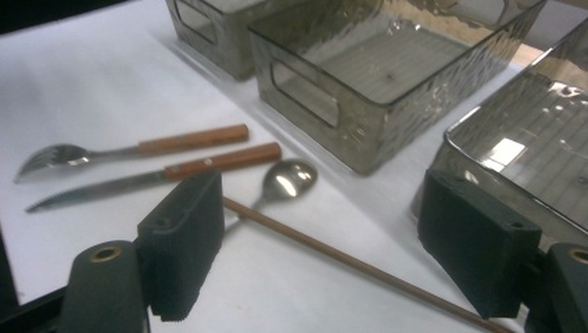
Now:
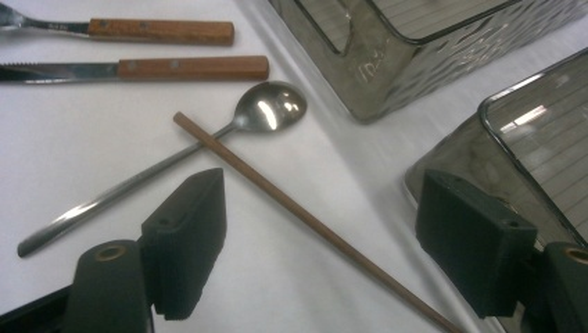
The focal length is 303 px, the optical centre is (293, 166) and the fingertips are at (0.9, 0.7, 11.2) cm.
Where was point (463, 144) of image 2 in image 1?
[445, 164]
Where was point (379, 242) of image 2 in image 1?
[406, 265]
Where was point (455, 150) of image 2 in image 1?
[442, 164]
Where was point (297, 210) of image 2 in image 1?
[331, 252]
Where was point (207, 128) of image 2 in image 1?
[243, 203]
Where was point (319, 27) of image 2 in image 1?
[313, 112]
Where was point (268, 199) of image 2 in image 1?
[305, 249]
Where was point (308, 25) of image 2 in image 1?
[304, 113]
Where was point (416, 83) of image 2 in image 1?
[397, 136]
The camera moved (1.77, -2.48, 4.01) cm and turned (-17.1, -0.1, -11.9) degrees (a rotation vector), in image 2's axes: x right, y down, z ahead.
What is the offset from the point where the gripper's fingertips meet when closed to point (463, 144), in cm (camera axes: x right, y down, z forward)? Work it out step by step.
In image 1: (445, 164)
Lens distortion: small
With the camera's turn undone = (445, 164) rotated by (17.1, 0.1, 11.9) degrees = (457, 105)
Parallax in y = 105 - 144 = -39 px
Pixels from centre = 105 - 166 = -61 px
Depth = (focal length * move down - pixels from centre * move ahead) / parallax = (303 * (-2.48) - (-61) * 4.01) / (-39) = (-751.44 - (-244.61)) / (-39) = -506.83 / (-39) = 13.0 cm
Right of the camera = (x - centre x) * depth / focal length = (463 - 293) * 13.0 / 303 = 7.3 cm
Down from the camera = (y - centre y) * depth / focal length = (144 - 166) * 13.0 / 303 = -0.9 cm
Offset = (right, down, depth) - fingertips = (7.3, -0.9, 13.0) - (0.9, 0.7, 11.2) = (6.4, -1.6, 1.8) cm
Between the fingers? no
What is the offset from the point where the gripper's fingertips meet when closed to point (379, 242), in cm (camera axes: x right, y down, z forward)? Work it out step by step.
In image 1: (406, 265)
Lens distortion: small
With the camera's turn undone = (406, 265) rotated by (17.1, 0.1, 11.9) degrees = (387, 192)
Parallax in y = 192 - 242 = -50 px
Pixels from centre = 192 - 166 = 26 px
Depth = (focal length * move down - pixels from centre * move ahead) / parallax = (303 * (-2.48) - 26 * 4.01) / (-50) = (-751.44 - 104.26) / (-50) = -855.7 / (-50) = 17.1 cm
Right of the camera = (x - centre x) * depth / focal length = (379 - 293) * 17.1 / 303 = 4.9 cm
Down from the camera = (y - centre y) * depth / focal length = (242 - 166) * 17.1 / 303 = 4.3 cm
Offset = (right, down, depth) - fingertips = (4.9, 4.3, 17.1) - (0.9, 0.7, 11.2) = (4.0, 3.6, 5.9) cm
Between the fingers? no
